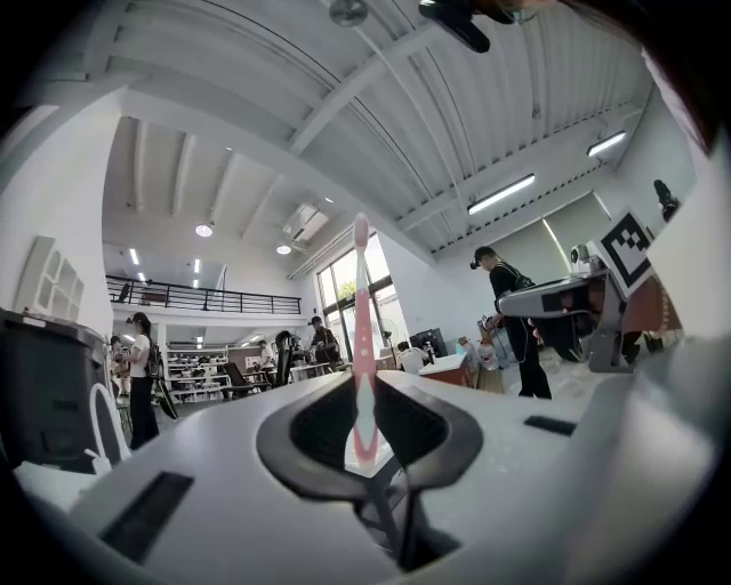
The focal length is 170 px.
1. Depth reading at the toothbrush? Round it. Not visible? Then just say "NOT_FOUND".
Around 0.1 m.
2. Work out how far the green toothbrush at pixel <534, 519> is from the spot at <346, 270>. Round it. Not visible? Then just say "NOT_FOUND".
NOT_FOUND
